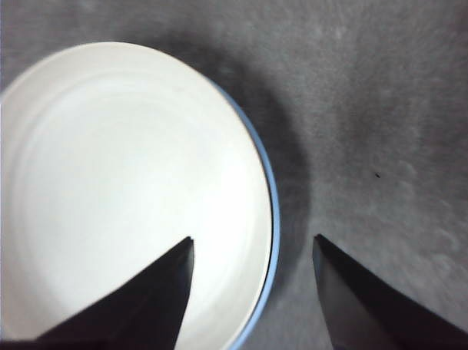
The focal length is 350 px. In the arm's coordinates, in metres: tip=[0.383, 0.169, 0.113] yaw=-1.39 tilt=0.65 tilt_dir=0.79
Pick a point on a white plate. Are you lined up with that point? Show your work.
White plate: pixel (123, 196)
Spot straight below the gripper: (308, 236)
Gap right in the picture ≈ -0.123 m
Gap up in the picture ≈ 0.023 m
Picture right, in the arm's axes = (cos(yaw), sin(yaw)) = (cos(-1.39), sin(-1.39)) = (0.180, -0.984)
Picture up, in the arm's axes = (-sin(yaw), cos(yaw)) = (0.984, 0.180)
Move = gap right × picture right + gap up × picture up = -0.123 × (0.180, -0.984) + 0.023 × (0.984, 0.180) = (0.000, 0.125) m
New position = tip + move = (0.383, 0.169) + (0.000, 0.125) = (0.383, 0.294) m
Distance to move = √(0.000² + 0.125²) = 0.125 m
Lined up (within 0.02 m)? 0.125 ≥ 0.02, so no
